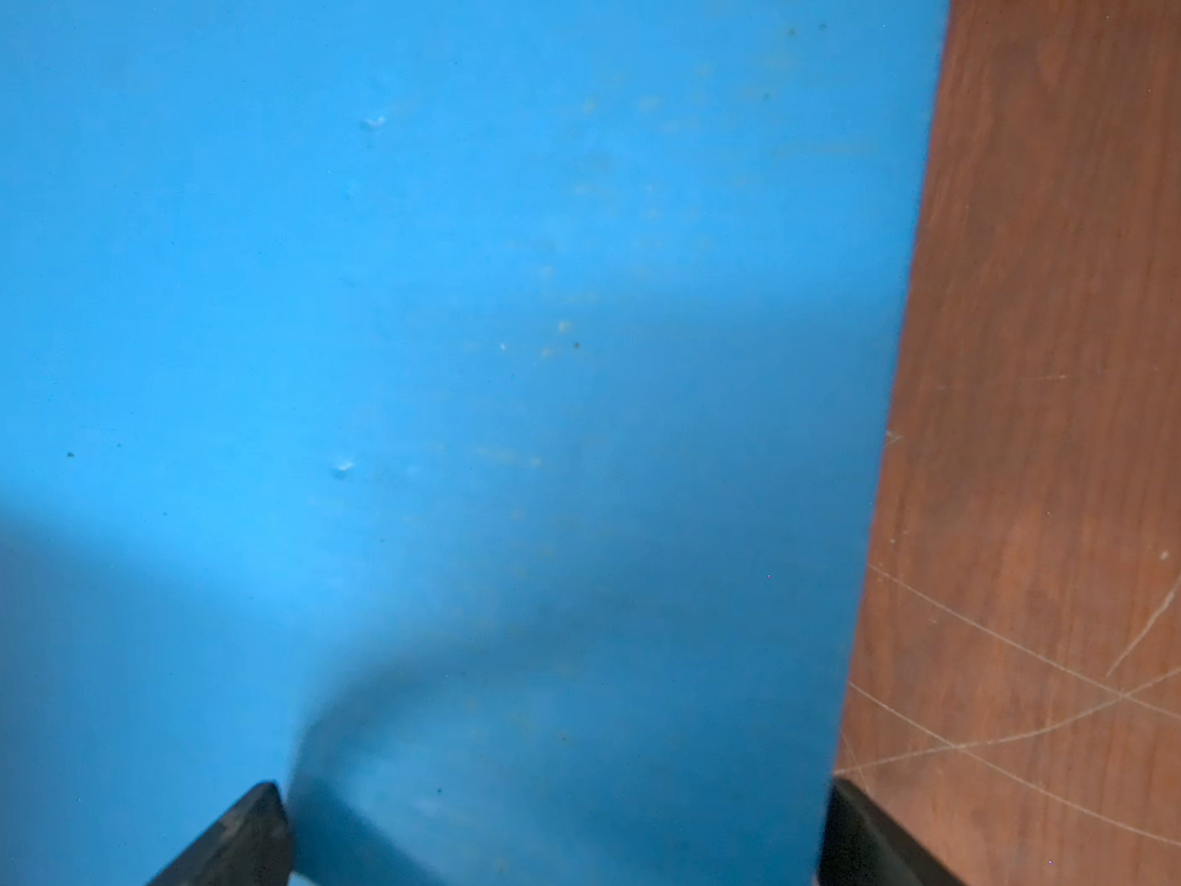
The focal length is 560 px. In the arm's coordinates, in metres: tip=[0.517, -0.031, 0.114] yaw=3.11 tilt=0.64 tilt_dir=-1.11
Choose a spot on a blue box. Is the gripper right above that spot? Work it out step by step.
Blue box: at (389, 348)
Going straight down, the gripper lands at: (565, 818)
Gap right in the image ≈ -0.020 m
Gap up in the image ≈ 0.070 m
Image right, in the arm's axes = (cos(yaw), sin(yaw)) = (cos(3.11), sin(3.11)) = (-1.000, 0.032)
Image up, in the arm's axes = (-sin(yaw), cos(yaw)) = (-0.032, -1.000)
Move = gap right × image right + gap up × image up = -0.020 × (-1.000, 0.032) + 0.070 × (-0.032, -1.000) = (0.018, -0.071) m
Goal = tip + move = (0.517, -0.031) + (0.018, -0.071) = (0.535, -0.102) m
Distance to move = √(0.018² + (-0.071)²) = 0.073 m
Lined up (within 0.02 m)? 0.073 ≥ 0.02, so no
